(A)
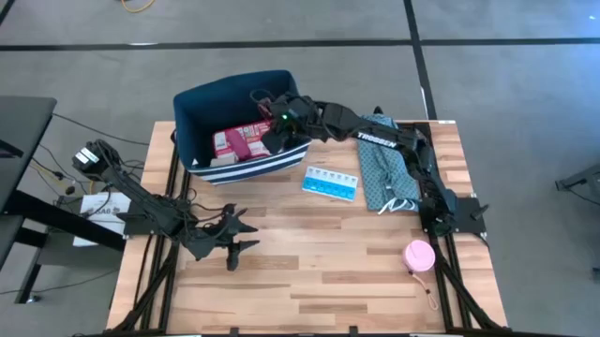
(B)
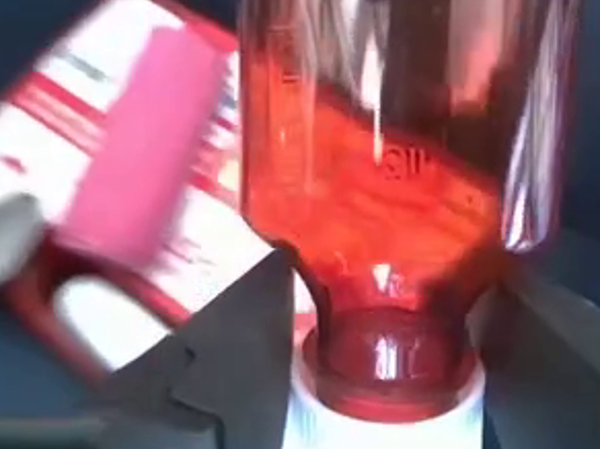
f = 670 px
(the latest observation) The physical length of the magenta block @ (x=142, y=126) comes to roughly twelve centimetres.
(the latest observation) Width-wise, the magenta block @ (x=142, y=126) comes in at four centimetres.
